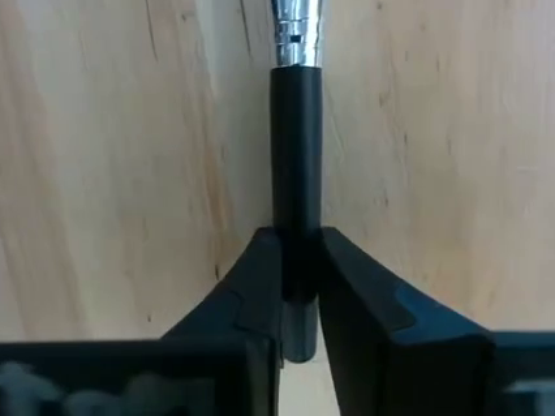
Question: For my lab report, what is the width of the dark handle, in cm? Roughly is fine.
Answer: 1 cm

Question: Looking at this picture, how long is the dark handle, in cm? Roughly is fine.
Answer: 7 cm

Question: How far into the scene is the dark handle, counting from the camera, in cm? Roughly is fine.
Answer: 9 cm

